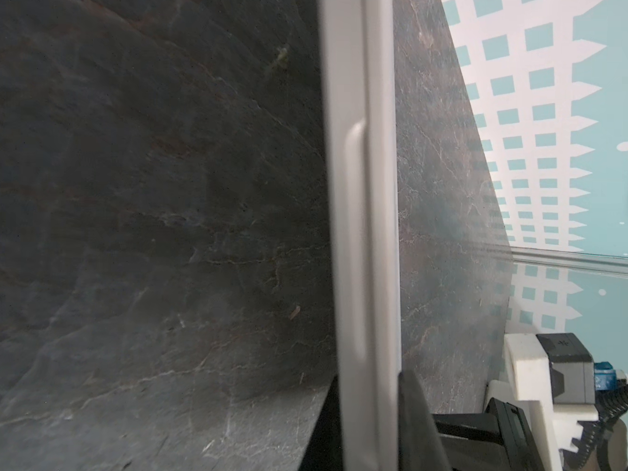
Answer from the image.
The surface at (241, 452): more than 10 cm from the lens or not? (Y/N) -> Y
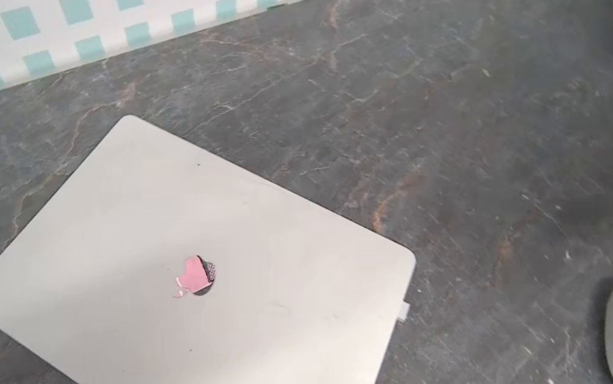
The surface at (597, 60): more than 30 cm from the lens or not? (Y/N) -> Y
